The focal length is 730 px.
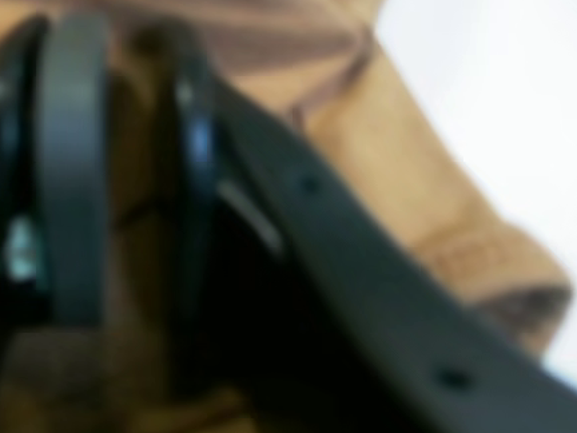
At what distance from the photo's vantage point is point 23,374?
95 mm

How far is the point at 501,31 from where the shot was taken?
15.4cm

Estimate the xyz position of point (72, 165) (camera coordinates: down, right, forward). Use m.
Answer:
(-0.006, -0.026, 0.085)

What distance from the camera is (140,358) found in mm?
101

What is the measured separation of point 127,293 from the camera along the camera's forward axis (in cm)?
10.2

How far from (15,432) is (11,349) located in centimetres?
1.1

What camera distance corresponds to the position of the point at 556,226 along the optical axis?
149 millimetres

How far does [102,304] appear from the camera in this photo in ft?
0.310

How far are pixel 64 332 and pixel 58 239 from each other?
0.053 feet

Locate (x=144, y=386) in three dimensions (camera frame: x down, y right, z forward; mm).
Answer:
(23, -20, 101)

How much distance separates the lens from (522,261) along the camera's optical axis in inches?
4.82

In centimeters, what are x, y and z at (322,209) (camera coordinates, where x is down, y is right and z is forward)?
(-0.1, 0.3, 8.0)

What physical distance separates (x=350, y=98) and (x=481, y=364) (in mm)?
65

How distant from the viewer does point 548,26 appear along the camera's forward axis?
159 mm

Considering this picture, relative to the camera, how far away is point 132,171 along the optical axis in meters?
0.106

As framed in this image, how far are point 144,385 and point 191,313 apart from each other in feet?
0.038
